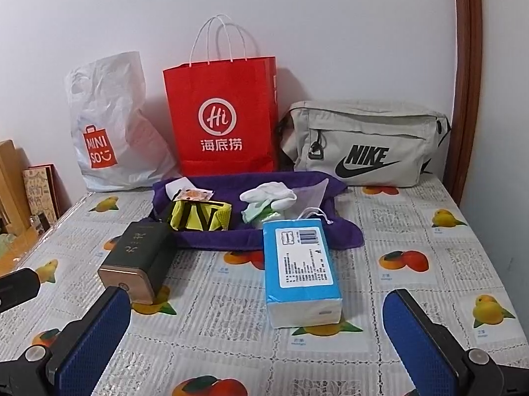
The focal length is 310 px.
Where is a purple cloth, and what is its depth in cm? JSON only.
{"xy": [347, 234], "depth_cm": 48.3}
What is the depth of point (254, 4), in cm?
61.3
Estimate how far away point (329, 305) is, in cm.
33.8
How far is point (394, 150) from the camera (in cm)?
60.0
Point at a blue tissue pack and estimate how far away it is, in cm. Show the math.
Location: (300, 268)
Endpoints: (264, 275), (334, 270)
Apparent span = √((334 - 264)² + (275 - 270)²) = 70 px
Real span ≈ 8.7 cm
Distance from the camera = focal length × real span / apparent span = 310 × 8.7 / 70 = 38.5 cm
